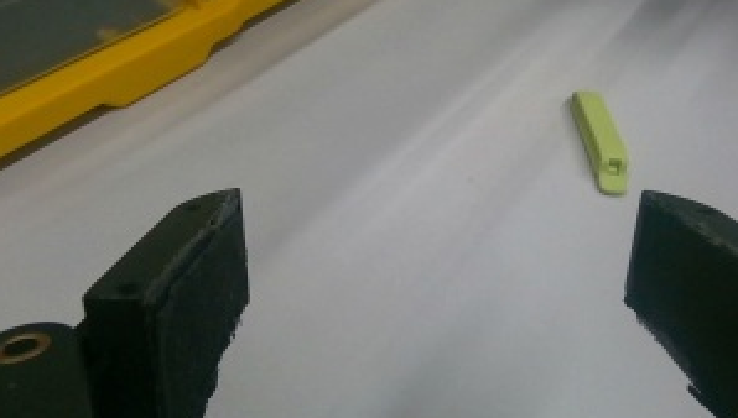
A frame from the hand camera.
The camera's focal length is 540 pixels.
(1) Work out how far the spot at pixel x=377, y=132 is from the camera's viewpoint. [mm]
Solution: 266 millimetres.
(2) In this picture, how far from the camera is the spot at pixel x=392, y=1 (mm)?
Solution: 342 millimetres.
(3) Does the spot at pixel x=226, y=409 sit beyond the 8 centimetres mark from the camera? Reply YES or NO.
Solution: YES.
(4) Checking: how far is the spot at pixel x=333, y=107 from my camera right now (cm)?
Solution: 28 centimetres.
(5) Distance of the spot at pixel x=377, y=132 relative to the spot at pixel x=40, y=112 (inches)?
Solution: 6 inches.
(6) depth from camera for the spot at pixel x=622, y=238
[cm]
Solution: 23 centimetres.
